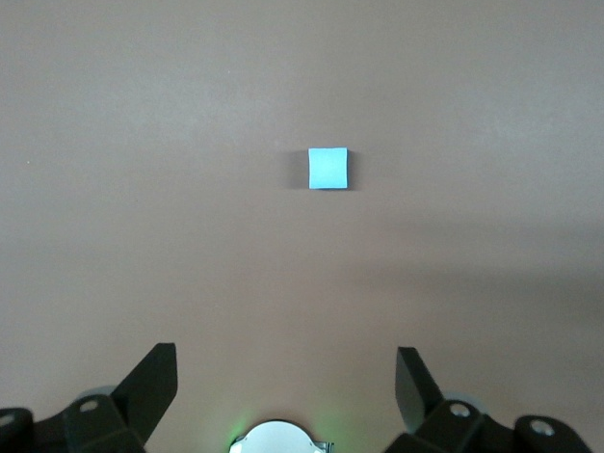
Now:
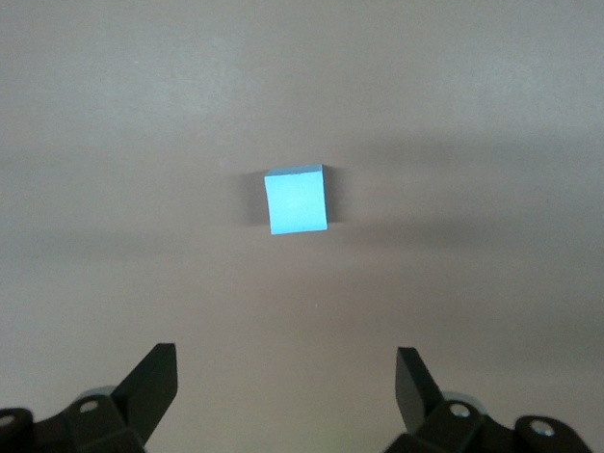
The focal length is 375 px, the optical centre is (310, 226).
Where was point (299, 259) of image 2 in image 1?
[324, 216]
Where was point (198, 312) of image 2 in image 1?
[247, 251]
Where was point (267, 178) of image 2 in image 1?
[310, 150]
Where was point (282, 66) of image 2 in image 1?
[324, 81]
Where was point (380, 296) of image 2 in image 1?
[381, 248]
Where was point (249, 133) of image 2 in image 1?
[297, 124]
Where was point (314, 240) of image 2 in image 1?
[336, 202]
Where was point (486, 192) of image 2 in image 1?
[459, 176]
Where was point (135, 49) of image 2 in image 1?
[228, 64]
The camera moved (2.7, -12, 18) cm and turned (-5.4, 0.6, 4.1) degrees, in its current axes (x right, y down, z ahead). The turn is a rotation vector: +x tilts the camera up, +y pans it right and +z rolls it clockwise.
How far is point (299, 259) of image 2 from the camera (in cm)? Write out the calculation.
Same point in image 1: (324, 216)
Lens distortion: small
With the camera's turn undone = (324, 216) rotated by (5.4, -0.6, -4.1) degrees = (318, 180)
Shift in y = 180 − 259 = -79 px
Pixels from centre = 180 − 226 = -46 px
Depth = (focal length × move down − pixels from centre × move ahead) ÷ shift = (375 × (-12) − (-46) × 18) ÷ (-79) = (-4500 − (-828)) ÷ (-79) = -3672 ÷ (-79) = 46.5 cm
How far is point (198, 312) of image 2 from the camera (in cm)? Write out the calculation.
Same point in image 1: (247, 251)
Lens distortion: small
With the camera's turn undone = (247, 251) rotated by (5.4, -0.6, -4.1) degrees = (244, 220)
Shift in y = 220 − 312 = -92 px
Pixels from centre = 220 − 226 = -6 px
Depth = (focal length × move down − pixels from centre × move ahead) ÷ shift = (375 × (-12) − (-6) × 18) ÷ (-92) = (-4500 − (-108)) ÷ (-92) = -4392 ÷ (-92) = 47.7 cm
